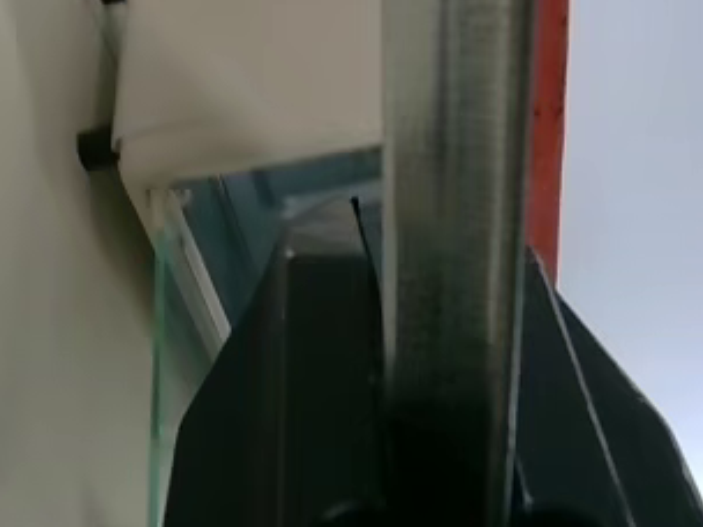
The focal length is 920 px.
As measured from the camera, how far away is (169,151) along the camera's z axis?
324 millimetres

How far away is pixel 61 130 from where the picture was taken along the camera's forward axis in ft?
1.12

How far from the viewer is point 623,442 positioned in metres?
0.07

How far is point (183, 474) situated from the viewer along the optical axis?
0.215 feet

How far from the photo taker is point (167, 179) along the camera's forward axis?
0.33 metres

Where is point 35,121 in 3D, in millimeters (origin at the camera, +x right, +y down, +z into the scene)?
(-111, -50, 314)

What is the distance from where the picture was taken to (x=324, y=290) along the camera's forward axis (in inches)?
2.86

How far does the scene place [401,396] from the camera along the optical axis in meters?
0.06

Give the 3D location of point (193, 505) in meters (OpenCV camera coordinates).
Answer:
(-0.011, 0.016, 0.064)

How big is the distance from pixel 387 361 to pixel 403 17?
0.074 ft

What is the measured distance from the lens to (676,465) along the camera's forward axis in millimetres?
67

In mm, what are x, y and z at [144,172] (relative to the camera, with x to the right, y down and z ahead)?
(-75, -33, 326)

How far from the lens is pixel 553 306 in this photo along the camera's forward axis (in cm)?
7.5
